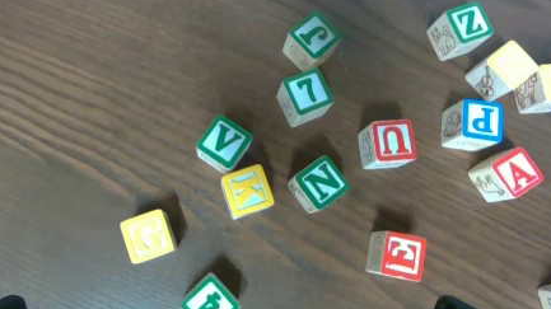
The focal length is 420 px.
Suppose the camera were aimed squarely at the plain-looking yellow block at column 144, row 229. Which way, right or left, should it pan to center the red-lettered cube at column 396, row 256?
right
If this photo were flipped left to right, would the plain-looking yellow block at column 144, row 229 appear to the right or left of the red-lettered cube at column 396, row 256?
right
